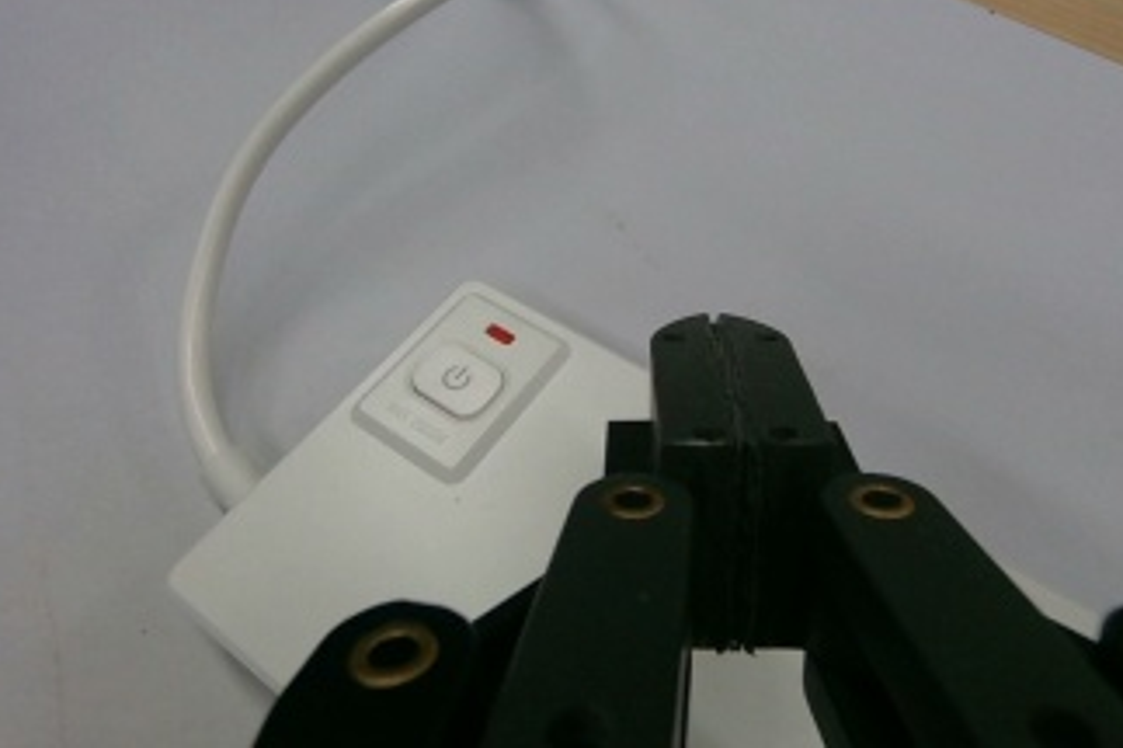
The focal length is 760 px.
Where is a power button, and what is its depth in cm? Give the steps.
Pixel: (457, 380)
Opposite edges: (439, 406), (472, 357)
Span in pixels = √((472 - 439)² + (406 - 357)²) = 59 px
Actual span ≈ 1.2 cm
Distance = focal length × actual span / span in pixels = 760 × 1.2 / 59 = 15.5 cm
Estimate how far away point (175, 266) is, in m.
0.208
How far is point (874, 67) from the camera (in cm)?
26.2
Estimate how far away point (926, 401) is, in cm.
18.2
